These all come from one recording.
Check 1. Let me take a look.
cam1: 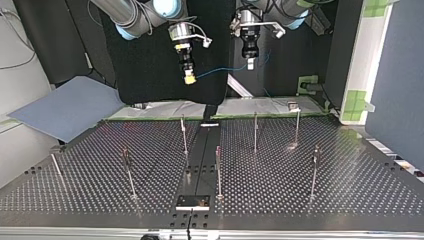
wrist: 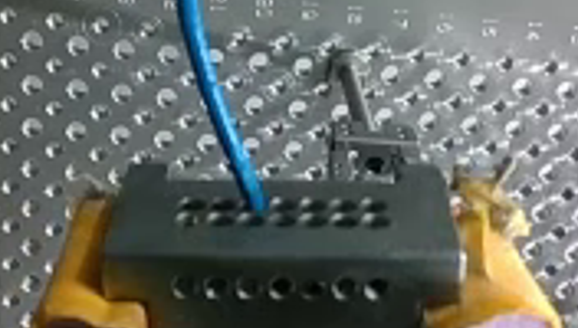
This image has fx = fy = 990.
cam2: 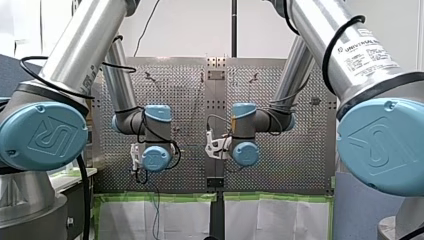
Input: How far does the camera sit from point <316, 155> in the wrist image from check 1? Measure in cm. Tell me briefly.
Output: It's roughly 48.3 cm from the lens.
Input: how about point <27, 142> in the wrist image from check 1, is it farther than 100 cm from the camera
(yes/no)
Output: No.
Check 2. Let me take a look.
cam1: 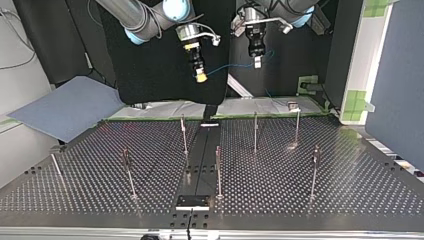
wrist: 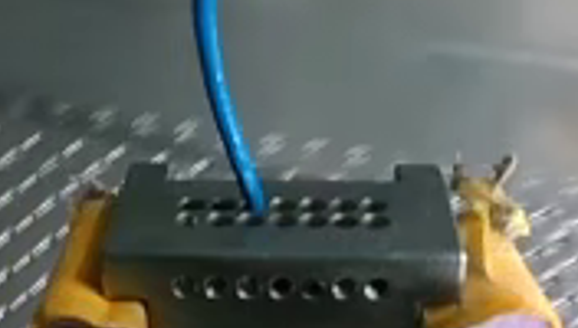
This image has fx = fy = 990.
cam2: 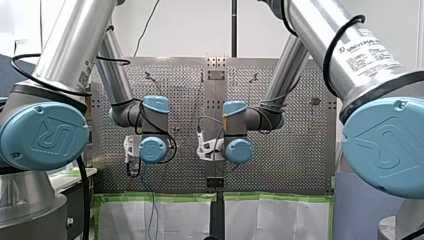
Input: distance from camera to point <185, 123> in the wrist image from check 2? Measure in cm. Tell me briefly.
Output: About 47.9 cm.
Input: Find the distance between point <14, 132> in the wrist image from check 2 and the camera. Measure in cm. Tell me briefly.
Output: Estimated at 48.7 cm.
